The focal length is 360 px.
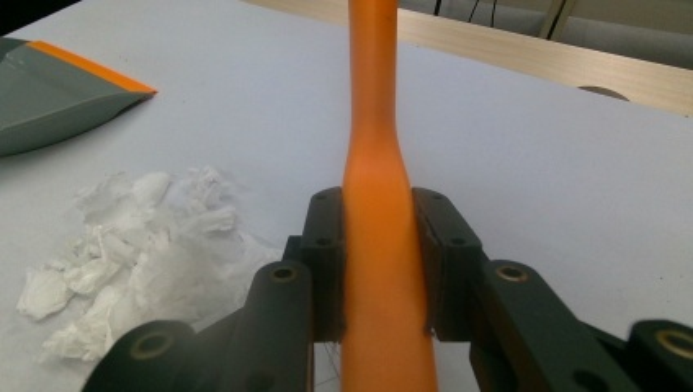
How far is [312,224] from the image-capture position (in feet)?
0.289

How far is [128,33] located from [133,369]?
411 millimetres

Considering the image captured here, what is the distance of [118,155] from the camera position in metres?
0.247

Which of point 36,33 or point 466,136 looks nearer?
point 466,136

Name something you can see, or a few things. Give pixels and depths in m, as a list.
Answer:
- orange brush handle (378, 245): 0.087 m

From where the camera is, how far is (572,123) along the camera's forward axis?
245 mm

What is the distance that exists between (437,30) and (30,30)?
0.431m

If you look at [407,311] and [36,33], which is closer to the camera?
[407,311]

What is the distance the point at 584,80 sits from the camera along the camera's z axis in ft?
1.006

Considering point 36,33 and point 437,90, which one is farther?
point 36,33

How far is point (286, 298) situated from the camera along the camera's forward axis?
0.209 ft

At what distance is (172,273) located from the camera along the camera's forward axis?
0.185 metres

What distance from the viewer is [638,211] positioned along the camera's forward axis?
0.648 feet

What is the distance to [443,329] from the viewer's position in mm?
76

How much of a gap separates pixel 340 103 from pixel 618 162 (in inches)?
7.39

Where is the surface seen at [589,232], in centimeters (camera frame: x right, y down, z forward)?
(13.1, 2.0, 19.1)

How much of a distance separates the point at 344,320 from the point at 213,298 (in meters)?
0.118

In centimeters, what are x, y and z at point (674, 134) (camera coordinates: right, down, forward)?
(21.7, -4.0, 23.4)
